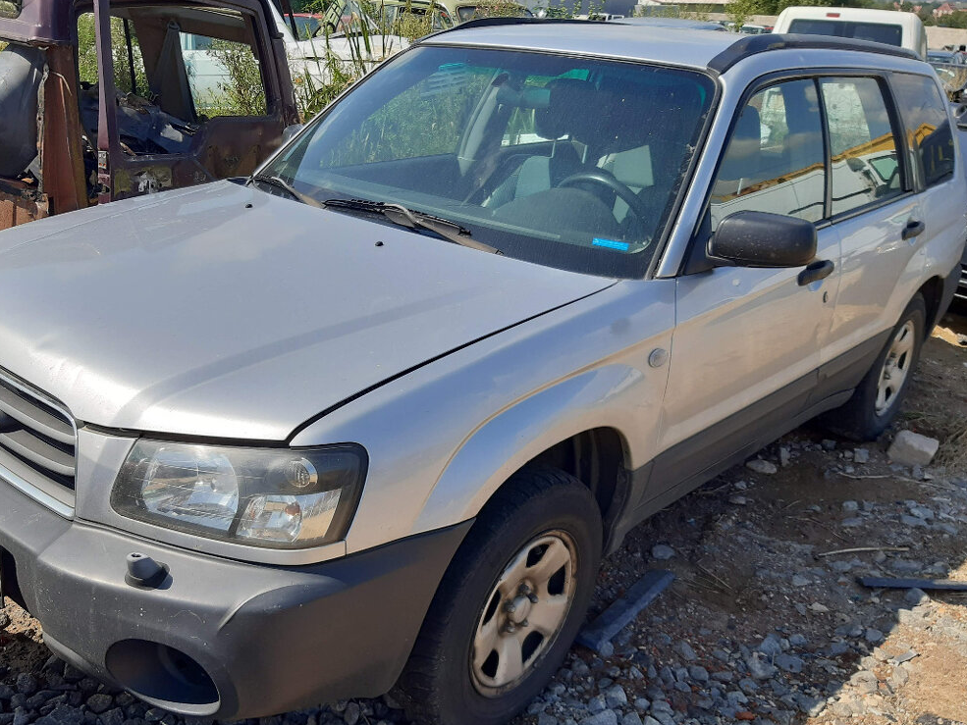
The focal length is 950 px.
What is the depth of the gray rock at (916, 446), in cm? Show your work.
Endpoints: (891, 443), (934, 457)
Real span ~ 20.9 cm
Apparent span = sqrt((934 - 891)**2 + (457 - 443)**2) = 45 px
Depth = focal length * real span / apparent span = 950 * 20.9 / 45 = 441.2 cm
